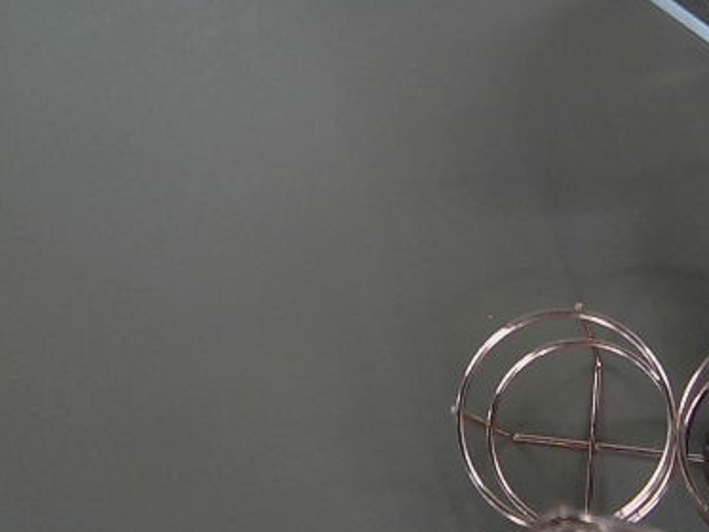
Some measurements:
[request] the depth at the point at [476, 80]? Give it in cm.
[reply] about 51.6 cm
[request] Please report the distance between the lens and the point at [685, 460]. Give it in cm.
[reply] about 45.1 cm
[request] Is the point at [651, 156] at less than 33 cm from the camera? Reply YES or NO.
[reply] NO
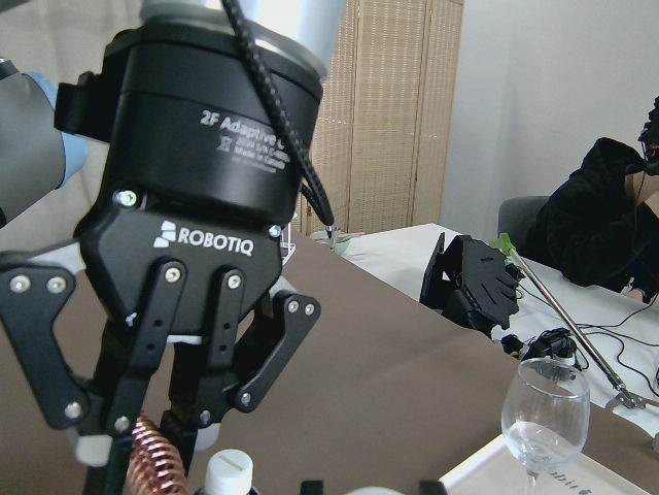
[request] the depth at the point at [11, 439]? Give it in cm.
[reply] about 61.5 cm
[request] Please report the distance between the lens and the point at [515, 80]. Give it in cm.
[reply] about 288.6 cm
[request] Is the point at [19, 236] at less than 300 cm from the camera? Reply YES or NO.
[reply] YES
